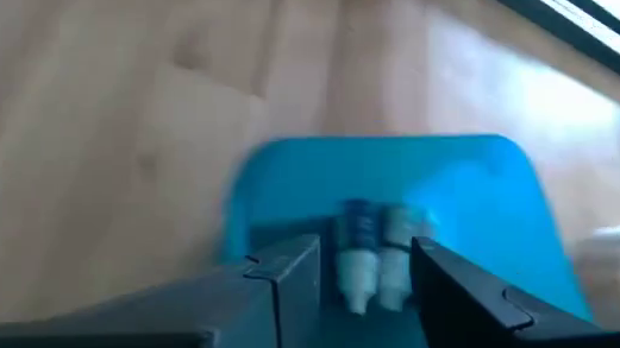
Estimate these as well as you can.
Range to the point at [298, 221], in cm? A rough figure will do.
The camera is 17 cm from the point at [298, 221].
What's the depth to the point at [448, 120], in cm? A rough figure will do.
I'd say 24 cm.
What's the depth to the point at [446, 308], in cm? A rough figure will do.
I'd estimate 8 cm.
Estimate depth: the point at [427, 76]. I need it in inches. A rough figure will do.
Its depth is about 10 in.
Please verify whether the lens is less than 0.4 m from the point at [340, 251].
Yes
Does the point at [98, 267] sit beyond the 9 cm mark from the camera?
Yes
